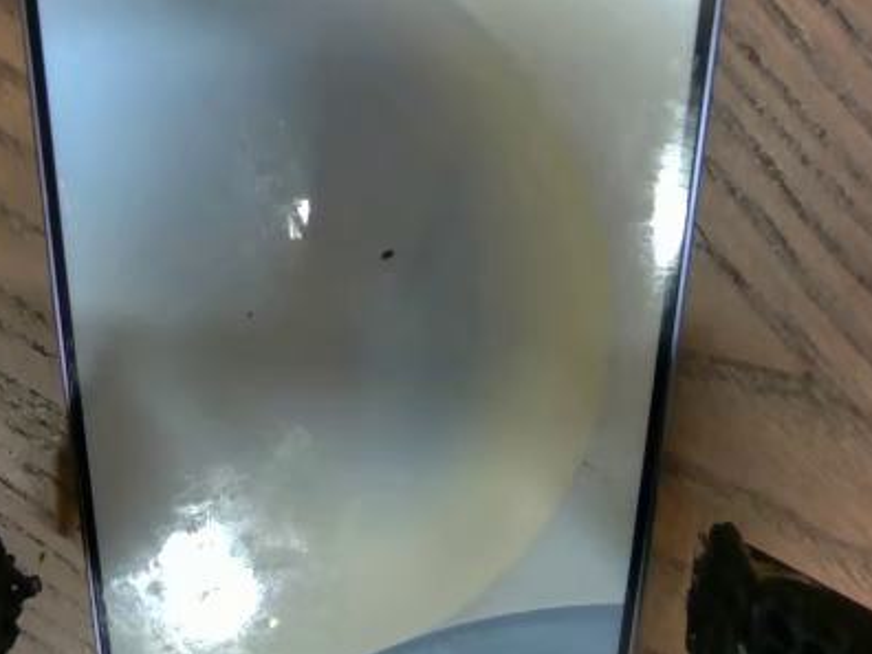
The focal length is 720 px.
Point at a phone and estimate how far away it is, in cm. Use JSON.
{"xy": [373, 111], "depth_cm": 8.3}
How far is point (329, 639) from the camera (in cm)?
10.1
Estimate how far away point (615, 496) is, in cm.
9.5
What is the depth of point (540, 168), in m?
0.09
